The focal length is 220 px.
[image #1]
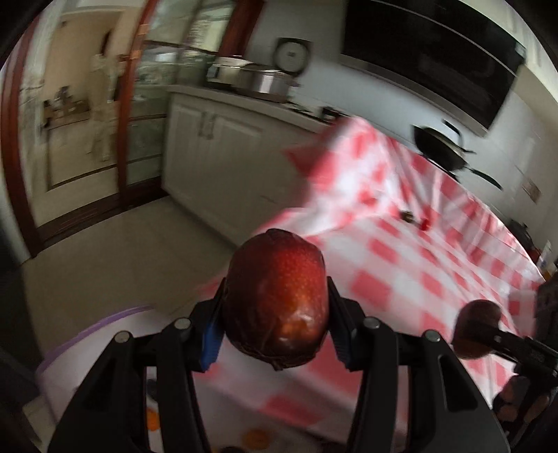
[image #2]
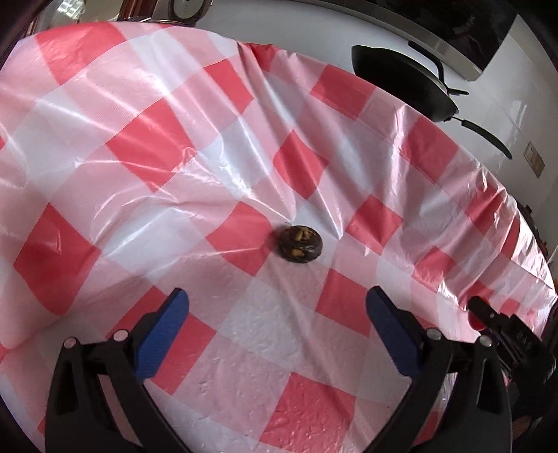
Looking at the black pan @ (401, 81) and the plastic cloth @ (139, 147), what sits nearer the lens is the plastic cloth.
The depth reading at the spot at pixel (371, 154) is 203 millimetres.
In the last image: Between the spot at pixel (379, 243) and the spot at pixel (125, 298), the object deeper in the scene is the spot at pixel (379, 243).
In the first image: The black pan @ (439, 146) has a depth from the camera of 609 millimetres.
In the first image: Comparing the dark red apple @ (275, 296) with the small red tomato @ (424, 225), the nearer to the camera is the dark red apple.
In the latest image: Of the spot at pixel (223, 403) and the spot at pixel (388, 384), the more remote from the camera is the spot at pixel (388, 384).
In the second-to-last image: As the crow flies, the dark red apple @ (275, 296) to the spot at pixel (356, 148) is 320 millimetres.
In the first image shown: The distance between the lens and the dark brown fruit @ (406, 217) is 492 millimetres.
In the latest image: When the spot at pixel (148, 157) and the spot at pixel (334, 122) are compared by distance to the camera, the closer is the spot at pixel (148, 157).
